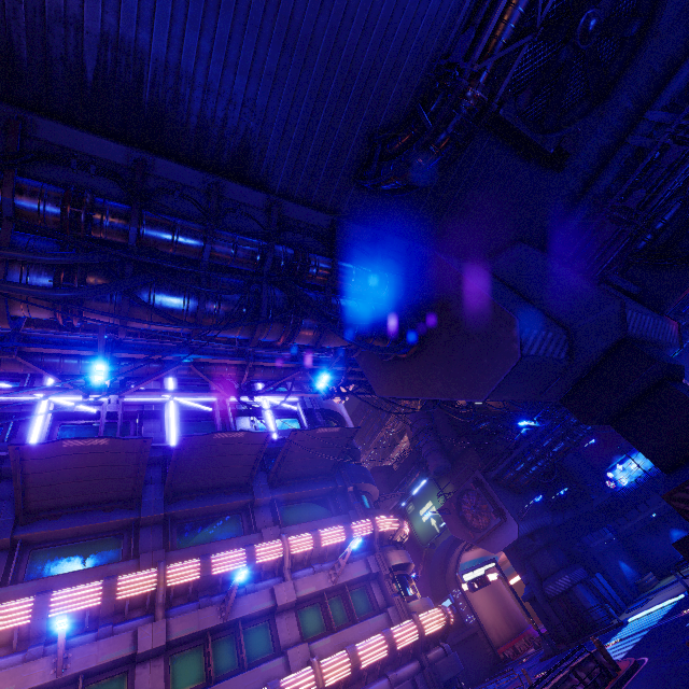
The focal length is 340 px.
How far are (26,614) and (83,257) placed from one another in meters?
12.3

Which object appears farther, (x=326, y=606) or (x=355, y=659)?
(x=326, y=606)

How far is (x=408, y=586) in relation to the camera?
1877cm

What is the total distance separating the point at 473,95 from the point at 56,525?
64.1ft

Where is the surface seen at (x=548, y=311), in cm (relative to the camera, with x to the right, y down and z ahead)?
(690, -111, 1165)

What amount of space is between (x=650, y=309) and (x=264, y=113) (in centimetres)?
1546

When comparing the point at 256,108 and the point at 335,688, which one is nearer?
the point at 256,108

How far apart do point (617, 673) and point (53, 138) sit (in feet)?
83.0

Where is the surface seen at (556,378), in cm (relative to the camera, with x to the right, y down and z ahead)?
(683, 109, 1112)

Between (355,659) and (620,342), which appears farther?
(355,659)

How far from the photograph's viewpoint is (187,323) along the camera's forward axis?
6.90m

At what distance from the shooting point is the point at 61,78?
21.4ft

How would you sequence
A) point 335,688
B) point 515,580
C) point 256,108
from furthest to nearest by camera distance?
point 515,580, point 335,688, point 256,108

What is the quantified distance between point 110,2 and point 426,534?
50.2 metres

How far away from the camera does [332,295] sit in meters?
10.8

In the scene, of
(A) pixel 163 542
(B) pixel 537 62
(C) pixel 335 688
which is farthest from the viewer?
(A) pixel 163 542

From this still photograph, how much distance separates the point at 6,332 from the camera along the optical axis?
1121cm

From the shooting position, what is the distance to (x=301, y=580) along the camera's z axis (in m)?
15.5

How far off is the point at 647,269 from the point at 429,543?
132 ft

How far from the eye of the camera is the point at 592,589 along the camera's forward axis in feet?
91.7

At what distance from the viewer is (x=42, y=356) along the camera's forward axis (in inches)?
447

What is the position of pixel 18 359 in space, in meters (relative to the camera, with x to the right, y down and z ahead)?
(-10.09, 0.45, 10.67)

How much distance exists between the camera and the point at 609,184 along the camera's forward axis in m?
13.5
